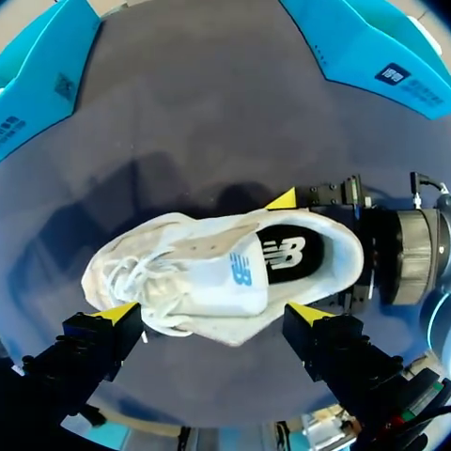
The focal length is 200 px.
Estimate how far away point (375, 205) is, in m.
0.22
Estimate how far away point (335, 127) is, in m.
0.21
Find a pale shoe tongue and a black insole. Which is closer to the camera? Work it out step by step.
Pale shoe tongue: pixel (226, 286), depth ≈ 14.7 cm
Black insole: pixel (293, 248), depth ≈ 19.1 cm
Compare the depths: 14.7 < 19.1
Answer: pale shoe tongue
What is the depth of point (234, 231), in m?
0.14
